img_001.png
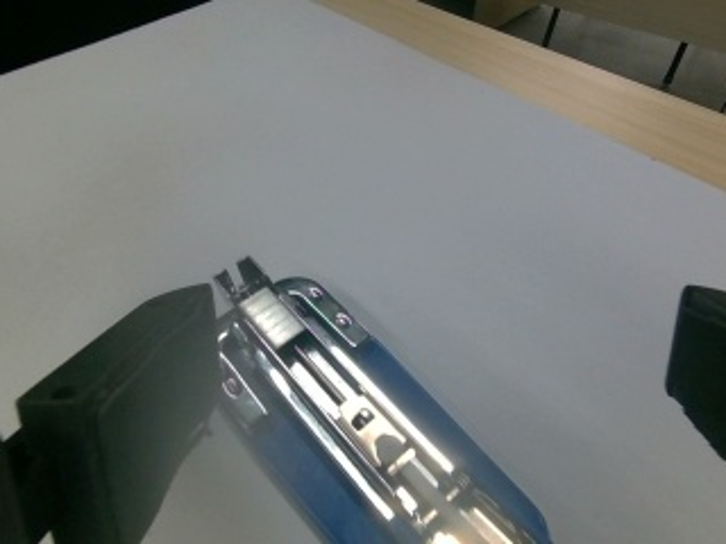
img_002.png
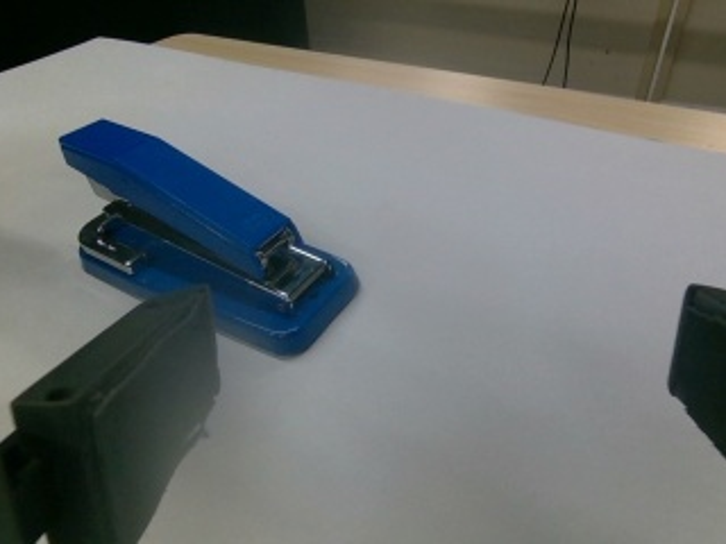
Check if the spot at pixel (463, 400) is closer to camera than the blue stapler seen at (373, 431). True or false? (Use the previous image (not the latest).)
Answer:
False
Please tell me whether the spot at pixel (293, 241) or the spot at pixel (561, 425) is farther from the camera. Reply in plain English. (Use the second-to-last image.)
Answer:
The spot at pixel (293, 241).
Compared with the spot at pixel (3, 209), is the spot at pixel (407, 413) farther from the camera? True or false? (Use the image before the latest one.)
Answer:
False
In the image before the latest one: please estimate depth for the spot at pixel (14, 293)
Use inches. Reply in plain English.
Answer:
That's 9.3 in.
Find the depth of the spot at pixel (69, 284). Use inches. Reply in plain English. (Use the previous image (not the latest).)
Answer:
Approximately 9.3 in.
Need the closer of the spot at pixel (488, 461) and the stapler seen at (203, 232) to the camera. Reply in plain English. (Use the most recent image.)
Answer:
The spot at pixel (488, 461), it seems.
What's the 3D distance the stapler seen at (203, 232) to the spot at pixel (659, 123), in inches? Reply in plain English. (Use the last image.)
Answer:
Estimated: 12.4 in.
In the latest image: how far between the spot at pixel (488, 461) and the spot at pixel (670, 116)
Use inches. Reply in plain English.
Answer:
Estimated: 12.3 in.
